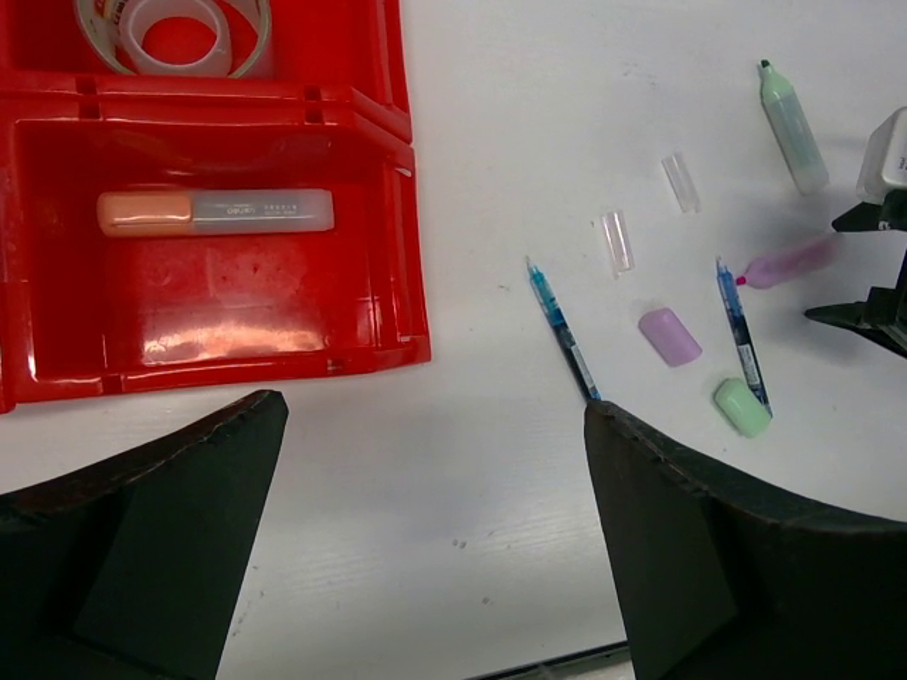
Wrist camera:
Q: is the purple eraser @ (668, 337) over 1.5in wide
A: No
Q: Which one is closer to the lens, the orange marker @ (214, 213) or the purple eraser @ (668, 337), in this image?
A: The orange marker is closest.
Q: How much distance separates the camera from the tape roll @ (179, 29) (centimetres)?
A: 29.8cm from the camera.
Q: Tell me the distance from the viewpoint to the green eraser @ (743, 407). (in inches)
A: The depth is 15.0in.
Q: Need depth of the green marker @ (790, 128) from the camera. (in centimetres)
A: Around 40.6cm.
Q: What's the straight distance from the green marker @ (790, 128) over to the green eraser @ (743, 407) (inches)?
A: ~8.3in
